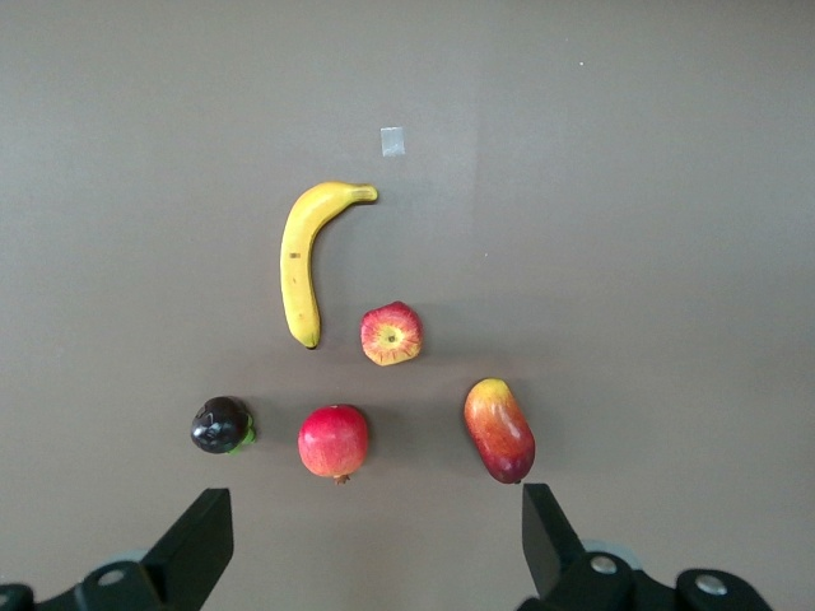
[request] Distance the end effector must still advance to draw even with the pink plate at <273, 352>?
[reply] I can't spot any pink plate.
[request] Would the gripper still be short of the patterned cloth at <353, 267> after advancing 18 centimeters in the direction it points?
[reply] There isn't a patterned cloth in this view.
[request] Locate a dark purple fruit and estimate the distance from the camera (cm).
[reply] <223, 425>, 54.0 centimeters
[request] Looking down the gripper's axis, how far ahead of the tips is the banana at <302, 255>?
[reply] In the pointing direction, the distance still to close between the jaws and the banana at <302, 255> is 37.0 centimeters.
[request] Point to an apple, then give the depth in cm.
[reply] <391, 334>, 51.0 centimeters
